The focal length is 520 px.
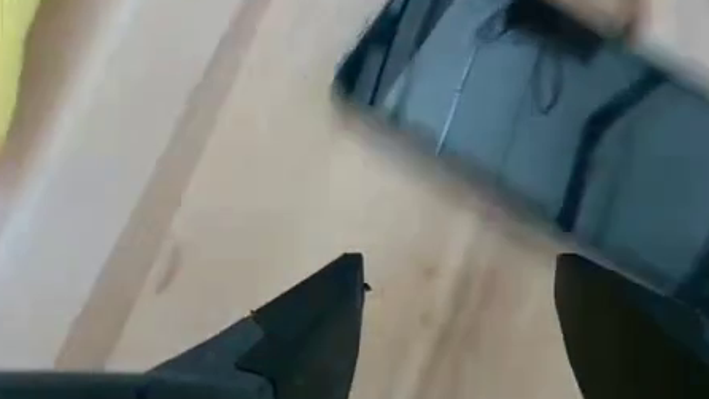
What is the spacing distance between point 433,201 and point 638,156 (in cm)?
6.9

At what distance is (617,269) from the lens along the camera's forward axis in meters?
0.155

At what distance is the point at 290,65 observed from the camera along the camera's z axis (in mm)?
185

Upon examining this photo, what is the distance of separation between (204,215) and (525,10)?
5.10 inches

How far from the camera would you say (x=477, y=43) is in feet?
0.558

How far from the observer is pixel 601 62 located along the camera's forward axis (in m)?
0.165

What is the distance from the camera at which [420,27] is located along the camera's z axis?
17.3cm

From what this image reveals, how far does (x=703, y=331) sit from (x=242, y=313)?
0.136 m

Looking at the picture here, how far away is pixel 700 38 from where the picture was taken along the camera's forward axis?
0.565 ft

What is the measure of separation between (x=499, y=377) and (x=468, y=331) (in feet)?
0.057

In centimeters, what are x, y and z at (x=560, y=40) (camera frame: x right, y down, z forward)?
(7.0, -5.4, 16.8)

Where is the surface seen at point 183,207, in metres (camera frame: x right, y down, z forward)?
(-0.056, 0.003, 0.180)

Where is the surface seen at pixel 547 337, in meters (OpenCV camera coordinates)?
(0.062, 0.045, 0.160)

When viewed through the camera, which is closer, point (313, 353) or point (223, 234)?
point (313, 353)

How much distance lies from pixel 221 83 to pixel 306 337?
0.137 metres

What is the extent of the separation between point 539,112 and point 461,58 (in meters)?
0.032

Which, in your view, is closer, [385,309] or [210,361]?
[210,361]

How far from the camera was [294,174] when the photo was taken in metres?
0.178

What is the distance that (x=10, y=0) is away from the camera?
6.54 inches

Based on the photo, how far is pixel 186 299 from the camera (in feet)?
0.571
